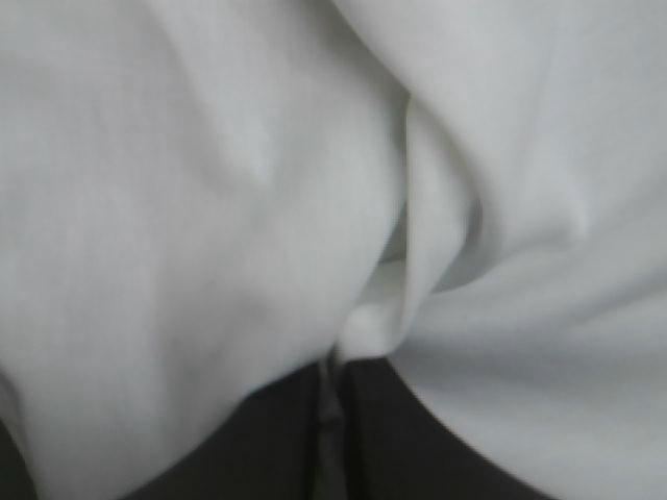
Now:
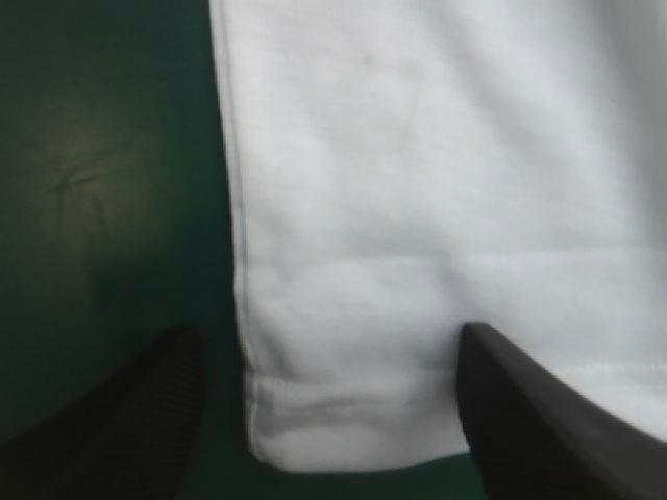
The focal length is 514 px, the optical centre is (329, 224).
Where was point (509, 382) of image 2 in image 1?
on the gripper
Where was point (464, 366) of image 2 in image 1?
on the gripper
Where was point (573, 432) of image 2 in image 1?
on the gripper
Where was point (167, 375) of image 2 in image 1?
on the gripper
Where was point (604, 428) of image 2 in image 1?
on the gripper
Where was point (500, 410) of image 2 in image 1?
on the gripper
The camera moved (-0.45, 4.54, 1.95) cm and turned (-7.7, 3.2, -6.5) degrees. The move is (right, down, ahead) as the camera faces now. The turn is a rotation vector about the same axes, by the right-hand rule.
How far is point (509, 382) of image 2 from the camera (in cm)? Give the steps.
Same point in image 1: it moves with the camera, so can't triangulate
Estimated depth ≈ 9.1 cm
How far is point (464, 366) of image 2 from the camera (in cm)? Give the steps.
Same point in image 1: it moves with the camera, so can't triangulate
Estimated depth ≈ 11.4 cm
